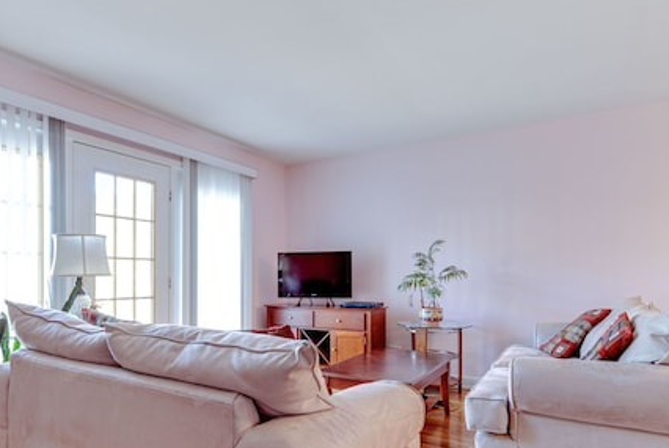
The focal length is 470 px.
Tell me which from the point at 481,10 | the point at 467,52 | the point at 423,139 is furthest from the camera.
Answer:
the point at 423,139

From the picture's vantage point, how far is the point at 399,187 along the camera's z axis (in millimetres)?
4829

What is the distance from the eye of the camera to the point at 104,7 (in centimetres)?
222

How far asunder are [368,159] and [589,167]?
193 cm

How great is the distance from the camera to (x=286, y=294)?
480 cm

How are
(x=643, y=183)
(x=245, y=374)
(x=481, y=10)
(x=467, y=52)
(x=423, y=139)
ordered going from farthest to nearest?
1. (x=423, y=139)
2. (x=643, y=183)
3. (x=467, y=52)
4. (x=481, y=10)
5. (x=245, y=374)

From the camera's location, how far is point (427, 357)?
3400 mm

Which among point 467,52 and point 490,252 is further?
point 490,252

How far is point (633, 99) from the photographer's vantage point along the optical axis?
3888 mm

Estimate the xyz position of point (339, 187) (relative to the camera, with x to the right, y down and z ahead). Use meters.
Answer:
(0.03, -0.38, 5.15)

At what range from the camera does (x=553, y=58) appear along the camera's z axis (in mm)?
3089

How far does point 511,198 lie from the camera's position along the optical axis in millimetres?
4383

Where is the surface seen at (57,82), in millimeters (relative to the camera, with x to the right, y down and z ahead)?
(-1835, -934, 2950)

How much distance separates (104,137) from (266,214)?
211cm

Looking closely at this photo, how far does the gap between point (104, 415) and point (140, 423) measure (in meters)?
0.17

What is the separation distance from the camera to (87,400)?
1391 millimetres

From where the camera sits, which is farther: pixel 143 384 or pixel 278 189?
pixel 278 189

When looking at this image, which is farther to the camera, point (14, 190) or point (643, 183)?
point (643, 183)

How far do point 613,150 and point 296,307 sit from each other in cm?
299

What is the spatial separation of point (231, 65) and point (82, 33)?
858 millimetres

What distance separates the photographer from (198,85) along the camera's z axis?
320 centimetres

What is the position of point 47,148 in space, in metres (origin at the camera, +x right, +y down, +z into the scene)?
(-1.86, -0.49, 2.85)

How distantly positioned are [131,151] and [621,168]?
151 inches
